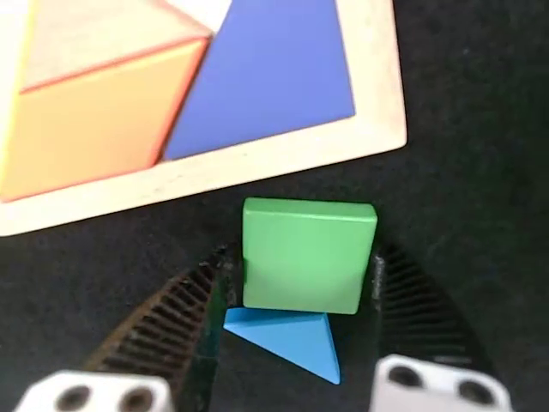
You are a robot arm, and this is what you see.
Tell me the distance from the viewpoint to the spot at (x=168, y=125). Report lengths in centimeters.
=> 10.0 cm
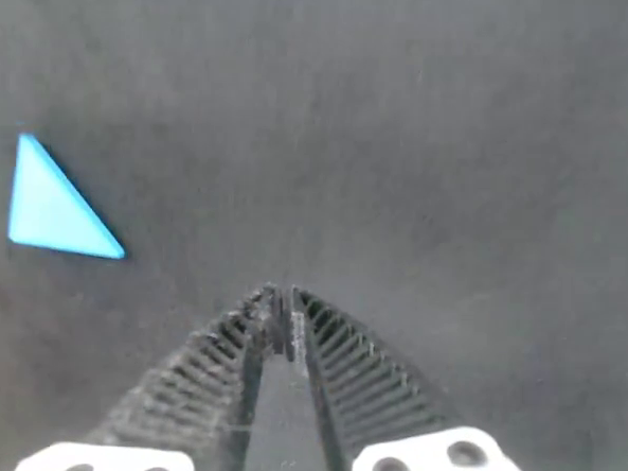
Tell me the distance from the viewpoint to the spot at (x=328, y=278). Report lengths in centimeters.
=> 17.2 cm
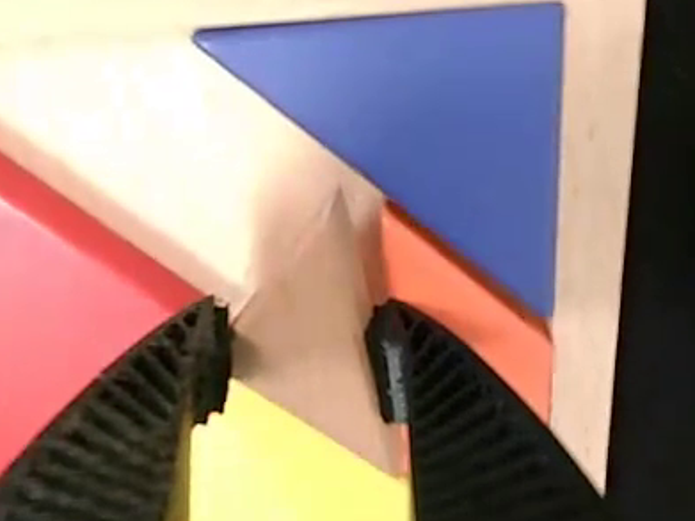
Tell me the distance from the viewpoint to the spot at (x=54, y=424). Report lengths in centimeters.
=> 10.1 cm
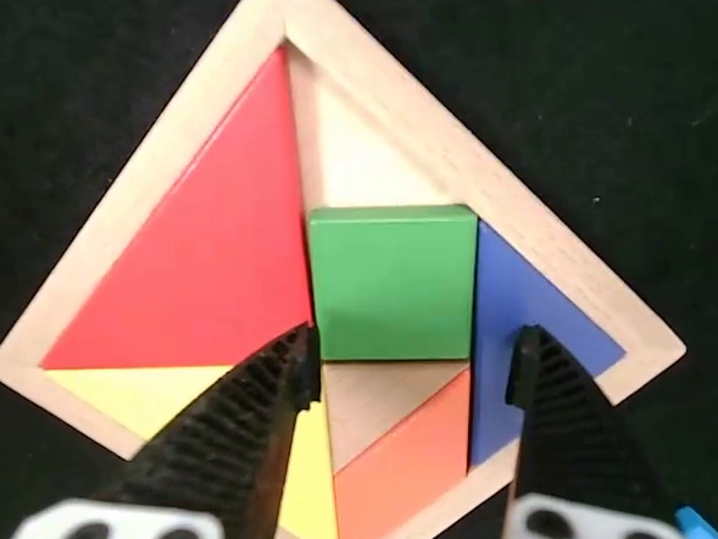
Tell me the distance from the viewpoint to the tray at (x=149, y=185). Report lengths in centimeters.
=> 11.9 cm
